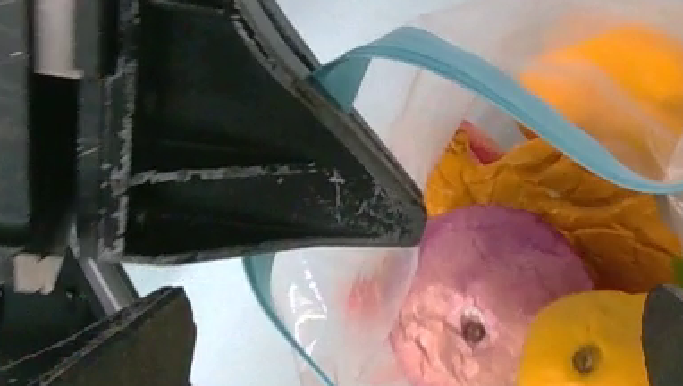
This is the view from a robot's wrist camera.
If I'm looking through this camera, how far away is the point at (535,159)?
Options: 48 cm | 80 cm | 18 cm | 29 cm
29 cm
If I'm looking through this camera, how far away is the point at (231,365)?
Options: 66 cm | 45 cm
45 cm
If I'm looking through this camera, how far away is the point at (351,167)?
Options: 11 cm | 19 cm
19 cm
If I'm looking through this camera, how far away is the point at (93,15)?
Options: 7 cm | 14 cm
14 cm
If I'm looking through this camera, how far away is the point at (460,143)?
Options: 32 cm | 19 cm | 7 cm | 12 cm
32 cm
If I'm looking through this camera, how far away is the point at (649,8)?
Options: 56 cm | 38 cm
38 cm
